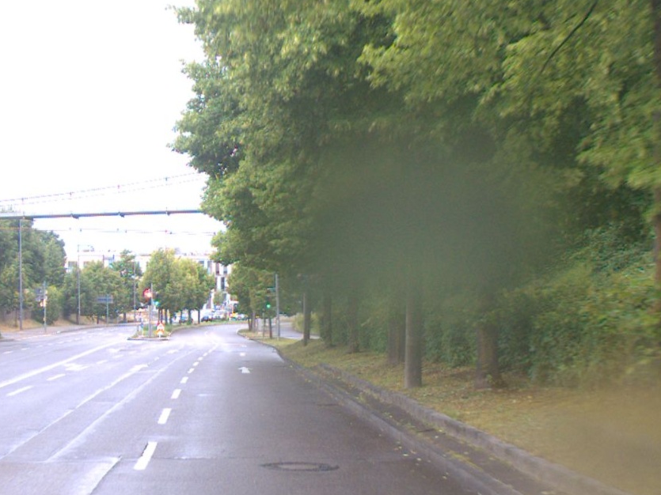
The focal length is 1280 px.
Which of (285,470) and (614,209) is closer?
(285,470)

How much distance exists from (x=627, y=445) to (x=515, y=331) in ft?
27.5

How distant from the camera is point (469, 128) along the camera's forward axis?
1773 centimetres

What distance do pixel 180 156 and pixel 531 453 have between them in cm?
1872

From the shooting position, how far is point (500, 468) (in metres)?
12.4

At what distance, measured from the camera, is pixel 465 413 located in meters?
16.4

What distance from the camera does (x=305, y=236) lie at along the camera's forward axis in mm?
45587

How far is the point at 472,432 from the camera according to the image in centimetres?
1462

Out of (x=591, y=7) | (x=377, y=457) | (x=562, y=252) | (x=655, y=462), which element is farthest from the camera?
(x=562, y=252)

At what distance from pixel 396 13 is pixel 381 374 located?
1568 centimetres

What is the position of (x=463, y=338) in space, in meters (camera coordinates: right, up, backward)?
(2.61, -1.72, -25.23)

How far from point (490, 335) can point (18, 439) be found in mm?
7398

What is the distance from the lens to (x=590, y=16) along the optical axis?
510 inches

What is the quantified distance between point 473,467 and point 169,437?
5.45 metres

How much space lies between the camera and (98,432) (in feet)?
55.8

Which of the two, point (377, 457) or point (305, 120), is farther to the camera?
point (305, 120)

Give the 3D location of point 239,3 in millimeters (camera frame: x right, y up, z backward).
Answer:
(-823, 2094, -11648)

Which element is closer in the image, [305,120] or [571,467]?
[571,467]

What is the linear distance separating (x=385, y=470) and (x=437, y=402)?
5.39 metres

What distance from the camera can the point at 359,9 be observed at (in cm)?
1265

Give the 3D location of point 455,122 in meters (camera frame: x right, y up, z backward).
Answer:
(1.69, 1.61, -17.56)

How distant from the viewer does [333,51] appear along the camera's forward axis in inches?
678

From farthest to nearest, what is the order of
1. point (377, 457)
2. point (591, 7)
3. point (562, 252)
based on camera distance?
point (562, 252), point (377, 457), point (591, 7)
